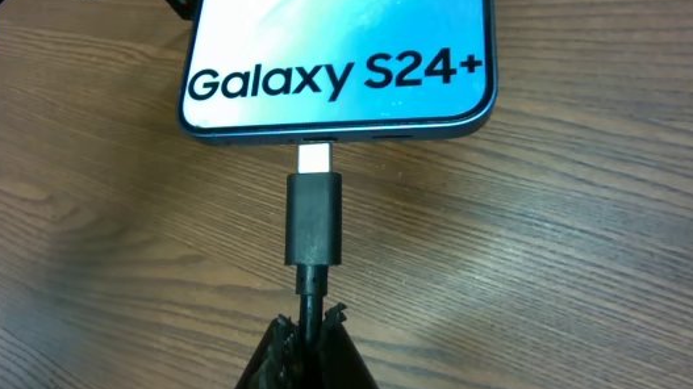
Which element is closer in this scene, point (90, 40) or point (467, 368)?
point (467, 368)

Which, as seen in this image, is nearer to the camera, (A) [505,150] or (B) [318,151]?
(B) [318,151]

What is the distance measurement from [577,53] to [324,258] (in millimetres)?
261

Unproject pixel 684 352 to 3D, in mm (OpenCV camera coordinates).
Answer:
(168, 79, 224)

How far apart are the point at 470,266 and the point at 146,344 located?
0.237 metres

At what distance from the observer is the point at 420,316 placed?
0.856ft

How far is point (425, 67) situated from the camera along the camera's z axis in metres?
0.091

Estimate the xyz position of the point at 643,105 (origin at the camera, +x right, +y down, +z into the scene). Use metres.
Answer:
(0.173, -0.052, 0.258)

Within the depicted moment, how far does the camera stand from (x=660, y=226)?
9.47 inches

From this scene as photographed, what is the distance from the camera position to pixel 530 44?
11.30 inches

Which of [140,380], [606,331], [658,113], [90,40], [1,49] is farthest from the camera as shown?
[1,49]

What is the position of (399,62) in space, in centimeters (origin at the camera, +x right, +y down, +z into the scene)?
(1.1, -2.9, 9.3)

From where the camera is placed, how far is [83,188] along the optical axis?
367 mm

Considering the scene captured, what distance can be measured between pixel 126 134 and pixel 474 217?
300 mm

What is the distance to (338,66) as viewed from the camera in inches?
3.75

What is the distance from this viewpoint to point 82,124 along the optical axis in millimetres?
388

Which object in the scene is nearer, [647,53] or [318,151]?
[318,151]

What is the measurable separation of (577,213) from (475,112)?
199mm

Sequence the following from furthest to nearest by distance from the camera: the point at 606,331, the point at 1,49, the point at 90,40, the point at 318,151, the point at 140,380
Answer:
the point at 1,49 → the point at 90,40 → the point at 140,380 → the point at 606,331 → the point at 318,151

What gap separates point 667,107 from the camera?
25.5cm

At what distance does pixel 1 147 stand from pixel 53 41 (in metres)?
0.126

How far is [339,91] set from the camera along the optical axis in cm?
9.4

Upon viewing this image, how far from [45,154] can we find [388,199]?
0.341m
